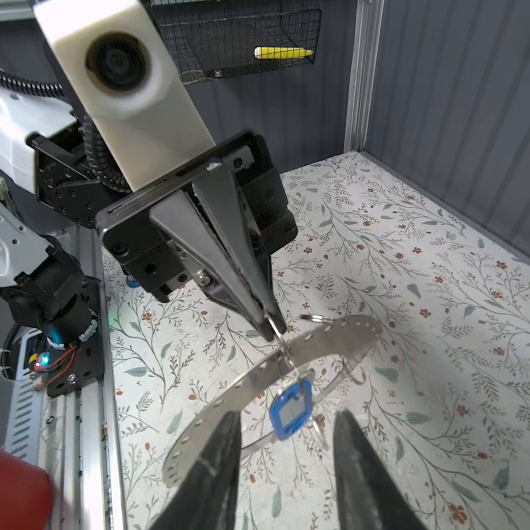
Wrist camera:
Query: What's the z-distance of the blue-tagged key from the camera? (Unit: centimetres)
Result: 11.9 centimeters
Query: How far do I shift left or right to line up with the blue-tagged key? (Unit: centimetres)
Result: Right: 0.6 centimeters
